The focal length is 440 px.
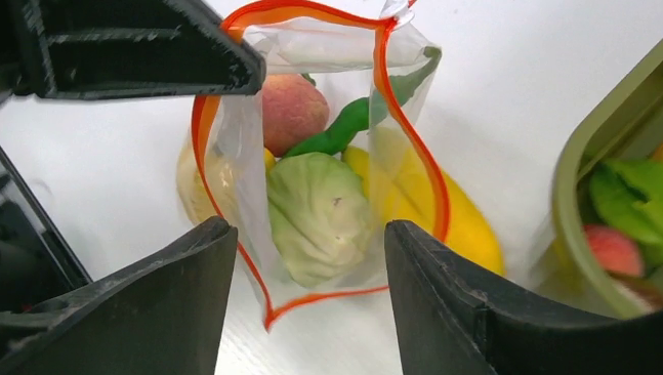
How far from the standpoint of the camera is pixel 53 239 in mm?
452

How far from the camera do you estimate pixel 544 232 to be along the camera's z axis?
1.253 ft

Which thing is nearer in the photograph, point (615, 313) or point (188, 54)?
point (188, 54)

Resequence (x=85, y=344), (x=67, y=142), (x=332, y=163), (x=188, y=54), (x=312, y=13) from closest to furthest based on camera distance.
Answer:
(x=85, y=344), (x=188, y=54), (x=312, y=13), (x=332, y=163), (x=67, y=142)

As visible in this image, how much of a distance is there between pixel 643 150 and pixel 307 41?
1.087ft

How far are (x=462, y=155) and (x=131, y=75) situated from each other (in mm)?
320

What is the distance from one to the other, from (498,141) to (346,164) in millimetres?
178

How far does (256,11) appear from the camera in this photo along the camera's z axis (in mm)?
183

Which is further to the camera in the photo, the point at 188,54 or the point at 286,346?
the point at 286,346

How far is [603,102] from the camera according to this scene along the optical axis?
24.0 cm

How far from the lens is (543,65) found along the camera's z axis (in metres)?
0.45

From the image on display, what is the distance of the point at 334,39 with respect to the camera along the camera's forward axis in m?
0.20

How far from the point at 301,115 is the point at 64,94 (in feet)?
0.76

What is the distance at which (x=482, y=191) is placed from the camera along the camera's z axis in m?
0.40

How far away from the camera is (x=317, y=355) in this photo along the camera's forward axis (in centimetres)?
37.3

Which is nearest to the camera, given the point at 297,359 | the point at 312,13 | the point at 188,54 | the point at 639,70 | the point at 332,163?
the point at 188,54

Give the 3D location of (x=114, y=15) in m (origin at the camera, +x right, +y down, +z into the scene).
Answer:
(-0.083, -0.066, 0.163)

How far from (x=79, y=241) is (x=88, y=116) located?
158 millimetres

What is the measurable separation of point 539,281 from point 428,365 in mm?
309

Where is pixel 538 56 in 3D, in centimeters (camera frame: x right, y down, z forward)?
(21.0, -13.3, 44.9)

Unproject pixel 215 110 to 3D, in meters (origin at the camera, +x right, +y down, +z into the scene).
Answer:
(-0.051, -0.034, 0.192)

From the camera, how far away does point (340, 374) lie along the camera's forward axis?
0.36 m

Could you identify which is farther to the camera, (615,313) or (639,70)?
(639,70)
